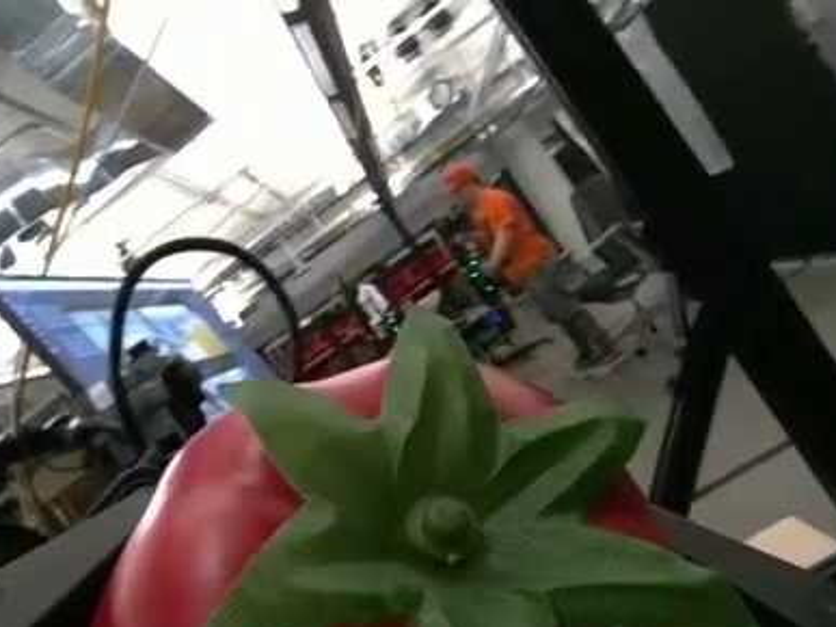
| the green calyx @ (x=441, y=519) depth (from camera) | 7 cm. |
